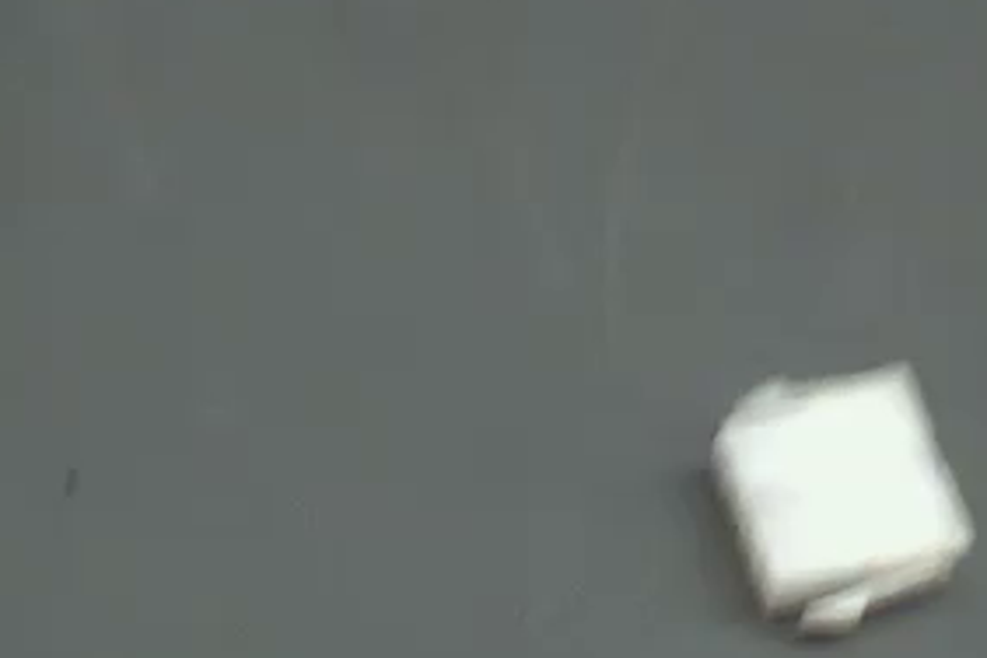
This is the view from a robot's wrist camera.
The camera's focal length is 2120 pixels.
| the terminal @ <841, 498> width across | 2.6 centimeters |
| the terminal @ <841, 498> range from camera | 25.5 centimeters |
